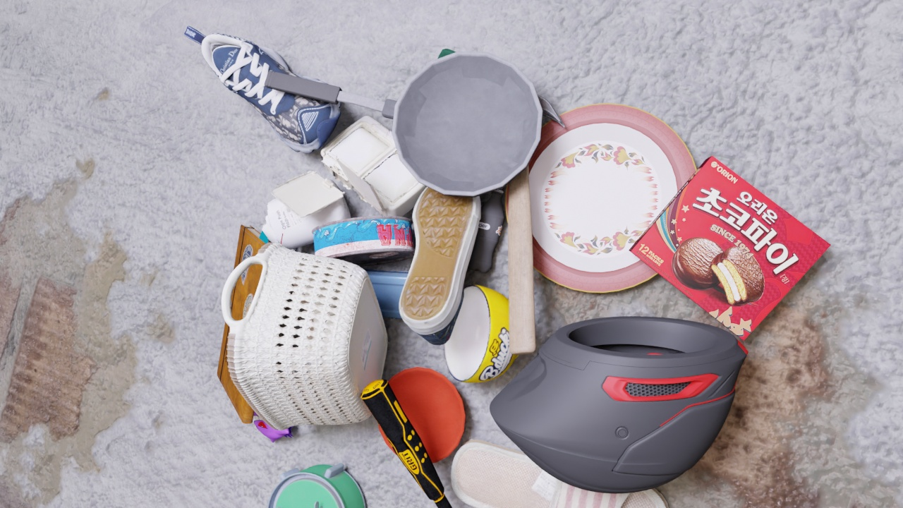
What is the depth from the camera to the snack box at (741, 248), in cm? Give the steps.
Opposite edges: (671, 200), (788, 292)
True size across the line of sight ≈ 16.4 cm
Apparent size = √((788 - 671)² + (292 - 200)²) = 149 px
Focal length ≈ 650 px
Depth = focal length · true size / apparent size = 650 · 16.4 / 149 = 71.5 cm
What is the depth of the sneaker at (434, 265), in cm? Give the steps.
Opposite edges: (458, 196), (429, 342)
True size across the line of sight ≈ 18.3 cm
Apparent size = √((458 - 429)² + (342 - 196)²) = 149 px
Depth = focal length · true size / apparent size = 650 · 18.3 / 149 = 79.8 cm
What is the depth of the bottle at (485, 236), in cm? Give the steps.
Opposite edges: (496, 189), (482, 272)
True size across the line of sight ≈ 10.8 cm
Apparent size = √((496 - 482)² + (272 - 189)²) = 84 px
Depth = focal length · true size / apparent size = 650 · 10.8 / 84 = 83.6 cm
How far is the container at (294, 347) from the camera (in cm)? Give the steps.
Opposite edges: (280, 245), (280, 428)
True size across the line of sight ≈ 22.4 cm
Apparent size = 428 - 245 = 183 px
Depth = focal length · true size / apparent size = 650 · 22.4 / 183 = 79.6 cm
